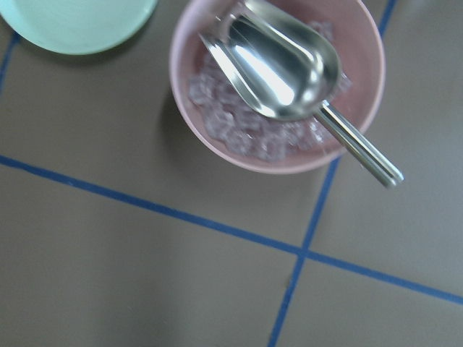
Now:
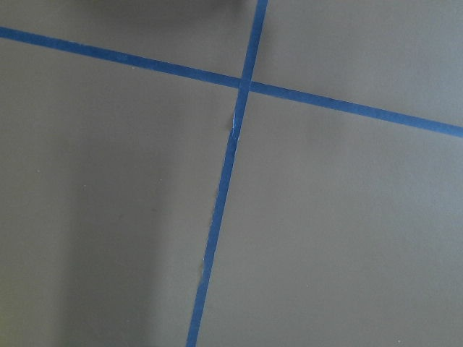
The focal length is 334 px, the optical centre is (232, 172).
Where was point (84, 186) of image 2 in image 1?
[142, 308]
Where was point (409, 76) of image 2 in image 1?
[419, 234]
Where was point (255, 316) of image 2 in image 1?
out of view
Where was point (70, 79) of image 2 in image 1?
[141, 218]
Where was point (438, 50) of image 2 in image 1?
[444, 215]
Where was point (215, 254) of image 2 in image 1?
out of view
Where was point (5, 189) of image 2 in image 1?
[74, 306]
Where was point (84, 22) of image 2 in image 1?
[157, 172]
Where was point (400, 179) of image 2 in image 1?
[405, 318]
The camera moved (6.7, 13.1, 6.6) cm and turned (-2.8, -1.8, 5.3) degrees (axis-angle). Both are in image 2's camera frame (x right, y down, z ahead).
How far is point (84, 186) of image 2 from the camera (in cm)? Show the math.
Match in image 1: (142, 308)
Lens distortion: small
With the camera's turn undone = (142, 308) rotated by (2.8, 1.8, -5.3) degrees = (167, 295)
Disparity in y = 295 - 186 = 109 px
Pixels from centre = 295 - 172 = 123 px
Depth = (focal length * move down - pixels from centre * move ahead) / disparity = (334 * 13.1 - 123 * 6.6) / 109 = (4375.4 - 811.8) / 109 = 3563.6 / 109 = 32.7 cm
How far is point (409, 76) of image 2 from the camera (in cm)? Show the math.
Match in image 1: (419, 234)
Lens distortion: small
With the camera's turn undone = (419, 234) rotated by (2.8, 1.8, -5.3) degrees = (436, 200)
Disparity in y = 200 - 76 = 124 px
Pixels from centre = 200 - 172 = 28 px
Depth = (focal length * move down - pixels from centre * move ahead) / disparity = (334 * 13.1 - 28 * 6.6) / 124 = (4375.4 - 184.8) / 124 = 4190.6 / 124 = 33.8 cm
